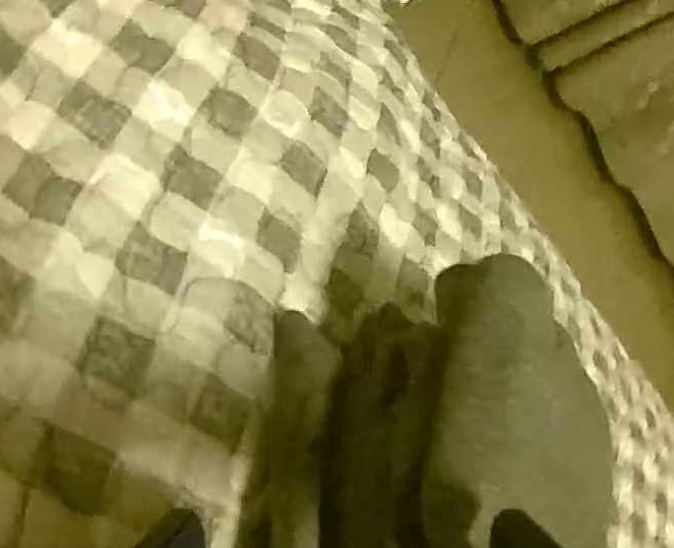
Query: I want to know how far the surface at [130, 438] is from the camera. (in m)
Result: 0.171 meters
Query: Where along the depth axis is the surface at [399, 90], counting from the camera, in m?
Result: 0.347 meters
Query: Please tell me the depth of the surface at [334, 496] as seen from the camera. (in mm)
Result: 190 millimeters
